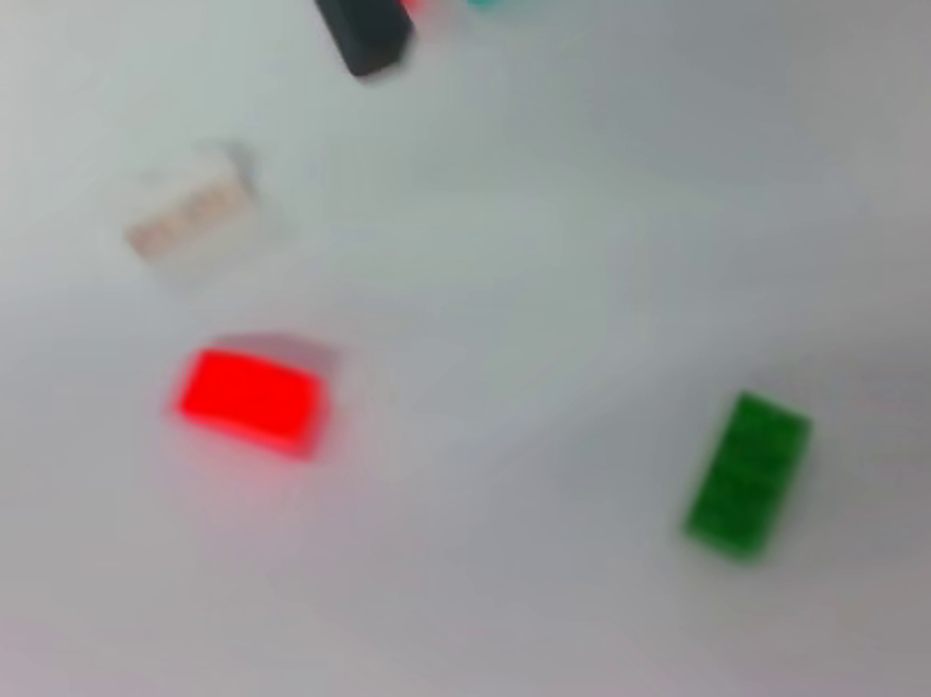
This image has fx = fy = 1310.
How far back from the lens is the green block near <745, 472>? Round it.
11 inches

